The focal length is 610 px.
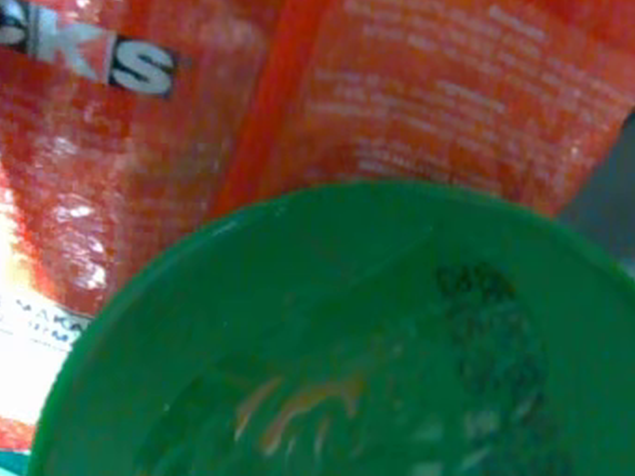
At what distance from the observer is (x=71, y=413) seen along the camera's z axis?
63 mm

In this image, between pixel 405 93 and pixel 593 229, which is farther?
pixel 593 229

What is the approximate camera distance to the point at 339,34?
67mm

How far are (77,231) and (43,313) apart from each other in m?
0.015

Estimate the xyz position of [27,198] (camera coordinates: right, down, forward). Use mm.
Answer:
(-34, -5, 75)

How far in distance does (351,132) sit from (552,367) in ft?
0.117

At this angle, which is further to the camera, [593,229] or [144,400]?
[593,229]

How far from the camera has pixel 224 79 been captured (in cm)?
6.8

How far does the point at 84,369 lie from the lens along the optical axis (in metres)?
0.064

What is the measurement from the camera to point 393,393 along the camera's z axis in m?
0.061

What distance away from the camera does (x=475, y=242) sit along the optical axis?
0.219 feet

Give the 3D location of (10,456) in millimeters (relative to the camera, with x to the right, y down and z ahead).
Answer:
(-71, 51, 143)

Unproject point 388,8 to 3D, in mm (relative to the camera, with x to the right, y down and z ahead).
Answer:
(8, -25, 66)

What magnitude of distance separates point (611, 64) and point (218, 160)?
0.049 meters

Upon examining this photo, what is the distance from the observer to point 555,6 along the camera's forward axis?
68 mm

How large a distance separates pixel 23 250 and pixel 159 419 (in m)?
0.032

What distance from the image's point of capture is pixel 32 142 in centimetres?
7.1

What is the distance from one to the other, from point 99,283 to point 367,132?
0.040 m

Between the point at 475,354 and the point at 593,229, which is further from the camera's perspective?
the point at 593,229

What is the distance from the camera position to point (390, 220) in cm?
6.8
